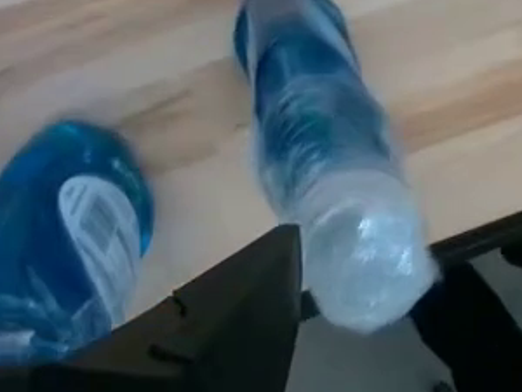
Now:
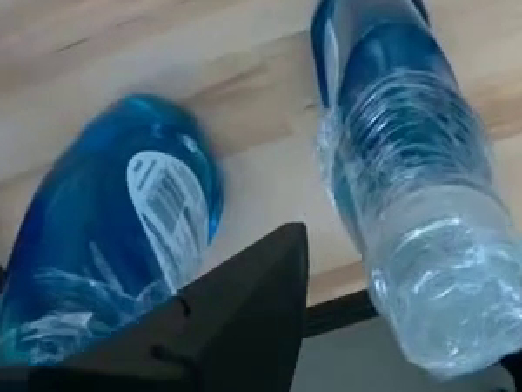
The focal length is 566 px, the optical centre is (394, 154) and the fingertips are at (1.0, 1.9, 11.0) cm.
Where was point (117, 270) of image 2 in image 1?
[54, 290]
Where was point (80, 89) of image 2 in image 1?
[9, 117]
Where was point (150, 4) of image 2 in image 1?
[77, 35]
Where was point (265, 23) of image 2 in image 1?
[190, 51]
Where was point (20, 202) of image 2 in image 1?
out of view
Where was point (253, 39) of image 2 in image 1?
[178, 66]
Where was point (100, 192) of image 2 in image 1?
[34, 216]
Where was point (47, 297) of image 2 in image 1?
out of view
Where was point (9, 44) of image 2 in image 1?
out of view
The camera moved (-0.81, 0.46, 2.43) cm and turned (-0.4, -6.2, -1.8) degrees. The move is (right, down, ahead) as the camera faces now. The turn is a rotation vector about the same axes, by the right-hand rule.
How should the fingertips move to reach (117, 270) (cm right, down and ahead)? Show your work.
Same point in image 1: (54, 290)
Lens distortion: small
Corrected for the turn = (54, 290) rotated by (0.4, 6.2, 1.8) degrees = (129, 269)
Shift in x = 129 - 117 = 12 px
Pixels from centre = 129 - 394 = -265 px
Depth = (focal length * move right - pixels from centre * move ahead) / shift = (566 * (-0.81) - (-265) * 2.43) / 12 = (-458.46 - (-643.95)) / 12 = 185.49 / 12 = 15.5 cm
Right of the camera = (x - centre x) * depth / focal length = (117 - 394) * 15.5 / 566 = -7.6 cm
Down from the camera = (y - centre y) * depth / focal length = (270 - 154) * 15.5 / 566 = 3.2 cm
Offset = (right, down, depth) - fingertips = (-7.6, 3.2, 15.5) - (1.0, 1.9, 11.0) = (-8.6, 1.3, 4.5) cm
Between the fingers? no
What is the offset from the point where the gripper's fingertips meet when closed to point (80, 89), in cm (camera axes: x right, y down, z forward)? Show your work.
Same point in image 1: (9, 117)
Lens distortion: small
Corrected for the turn = (9, 117) rotated by (0.4, 6.2, 1.8) degrees = (94, 105)
Shift in y = 105 - 89 = 16 px
Pixels from centre = 105 - 154 = -49 px
Depth = (focal length * move down - pixels from centre * move ahead) / shift = (566 * 0.46 - (-49) * 2.43) / 16 = (260.36 - (-119.07)) / 16 = 379.43 / 16 = 23.7 cm
Right of the camera ~ -13.3 cm
Down from the camera ~ -2.8 cm
Offset = (right, down, depth) - fingertips = (-13.3, -2.8, 23.7) - (1.0, 1.9, 11.0) = (-14.3, -4.7, 12.7) cm
Between the fingers? no
